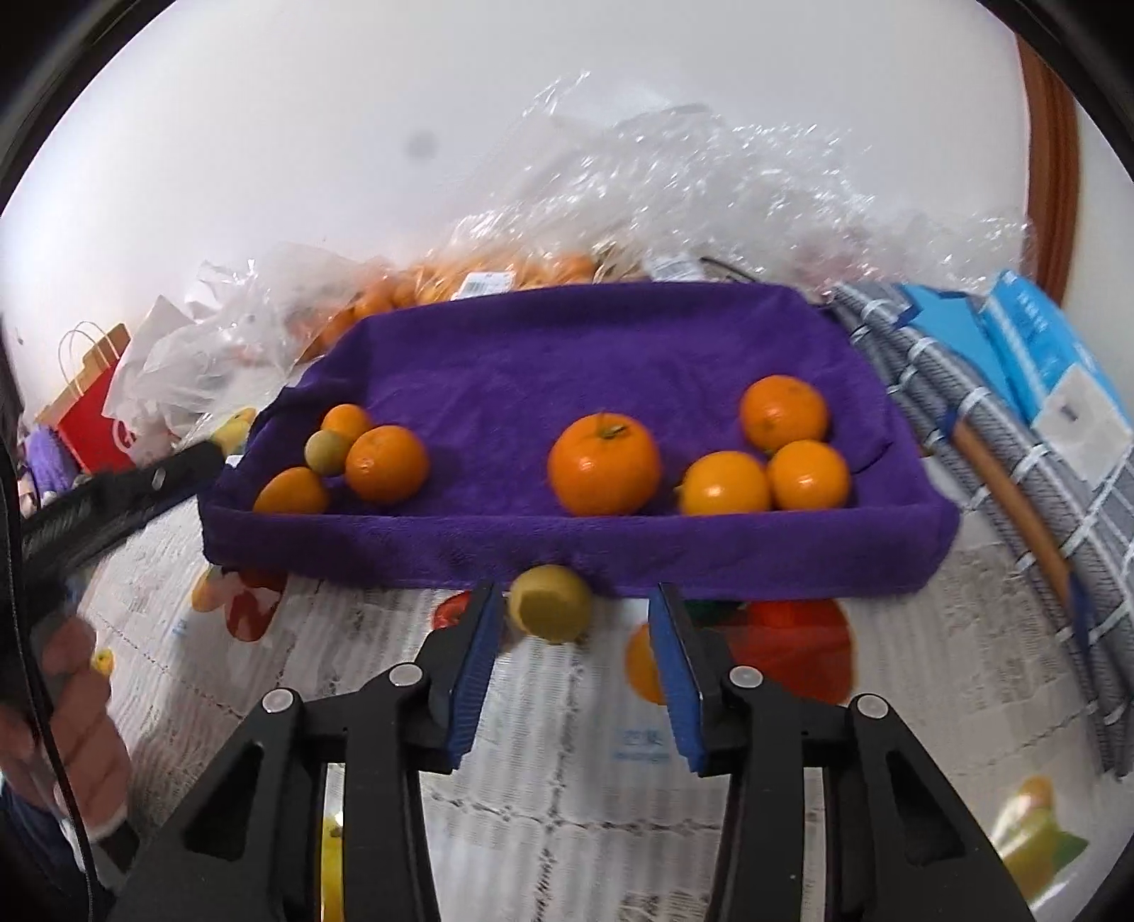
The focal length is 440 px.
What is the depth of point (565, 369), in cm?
26.1
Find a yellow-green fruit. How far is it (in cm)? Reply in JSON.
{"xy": [551, 603], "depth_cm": 13.4}
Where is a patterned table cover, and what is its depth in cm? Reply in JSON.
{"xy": [568, 781], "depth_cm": 11.1}
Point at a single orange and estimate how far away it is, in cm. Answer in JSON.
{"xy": [604, 465], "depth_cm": 15.5}
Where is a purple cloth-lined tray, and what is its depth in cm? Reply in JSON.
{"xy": [568, 554], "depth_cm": 14.0}
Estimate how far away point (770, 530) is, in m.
0.127
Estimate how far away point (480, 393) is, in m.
0.254
